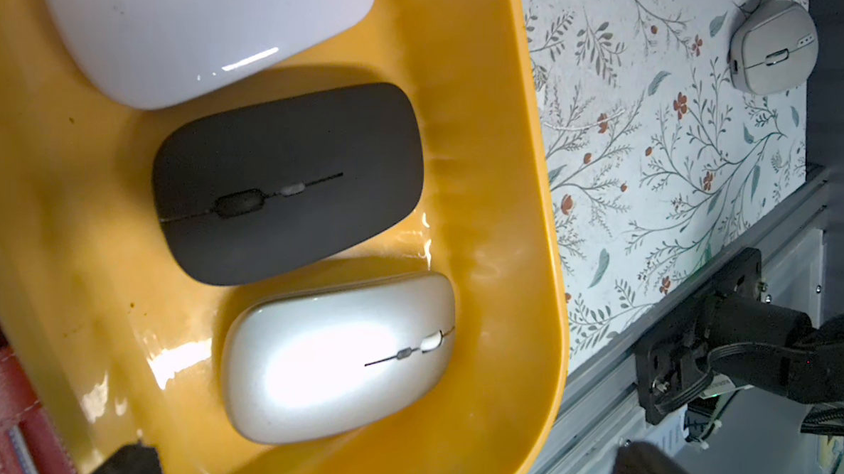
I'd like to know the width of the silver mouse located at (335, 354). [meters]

0.055 meters

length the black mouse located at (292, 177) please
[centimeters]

10.4 centimeters

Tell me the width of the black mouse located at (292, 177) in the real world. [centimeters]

5.5 centimeters

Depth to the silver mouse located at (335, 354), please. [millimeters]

182 millimeters

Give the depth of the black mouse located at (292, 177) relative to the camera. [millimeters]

163 millimeters

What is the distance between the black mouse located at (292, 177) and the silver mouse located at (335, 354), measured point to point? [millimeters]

67 millimeters

